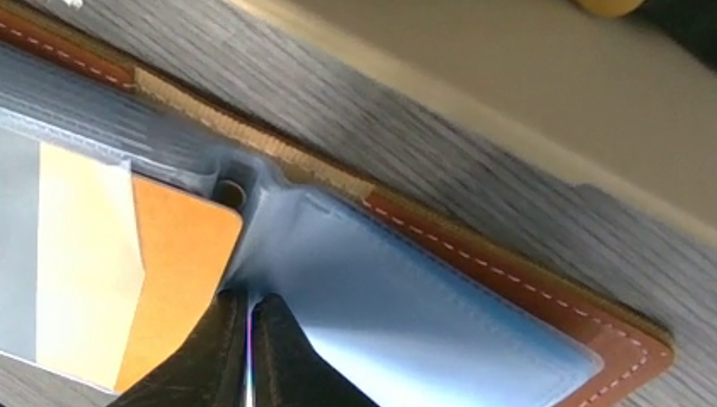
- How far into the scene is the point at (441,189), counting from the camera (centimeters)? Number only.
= 12.0
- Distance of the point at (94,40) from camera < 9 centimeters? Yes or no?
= no
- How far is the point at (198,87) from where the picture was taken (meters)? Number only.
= 0.120
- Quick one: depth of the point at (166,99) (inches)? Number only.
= 4.7
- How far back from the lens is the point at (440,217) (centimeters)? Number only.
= 12.3
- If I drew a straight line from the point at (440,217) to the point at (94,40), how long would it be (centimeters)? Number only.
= 6.4
